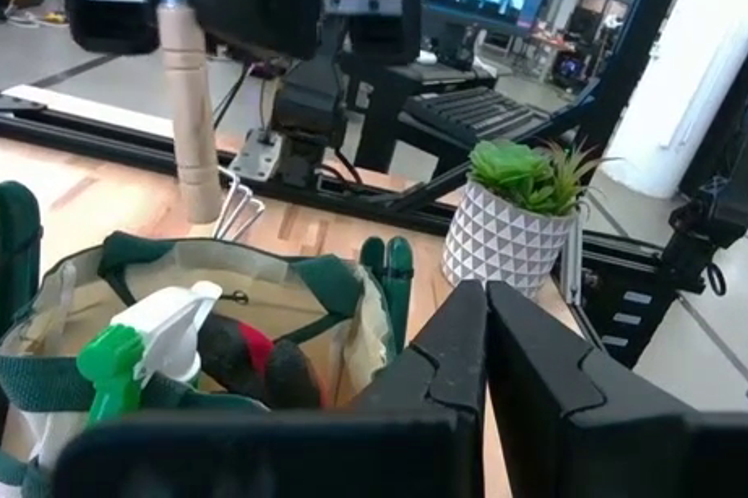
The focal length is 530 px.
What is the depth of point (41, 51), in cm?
309.6
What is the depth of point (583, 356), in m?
0.071
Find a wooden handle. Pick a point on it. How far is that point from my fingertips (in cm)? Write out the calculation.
Where the fingertips would meet: at (486, 302), depth ≈ 11.0 cm
Wooden handle: at (182, 41), depth ≈ 20.4 cm
Forward = object depth − fingertip depth = 20.4 − 11.0 = 9.4 cm
Right of the fingertips ≈ -11.0 cm
Down from the fingertips ≈ -8.5 cm
Distance = √(forward² + right² + down²) = √(9.4² + (-11.0)² + (-8.5)²) = 16.8 cm
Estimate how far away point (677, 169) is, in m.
3.934
